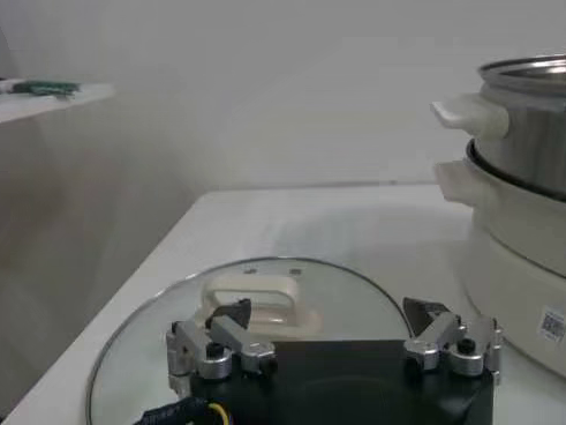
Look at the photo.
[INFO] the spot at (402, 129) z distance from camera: 25.2 in.
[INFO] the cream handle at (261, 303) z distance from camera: 13.3 in.
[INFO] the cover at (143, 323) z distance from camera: 15.8 in.
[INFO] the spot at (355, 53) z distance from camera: 23.6 in.
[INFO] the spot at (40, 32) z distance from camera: 26.2 in.
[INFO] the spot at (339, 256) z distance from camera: 18.9 in.
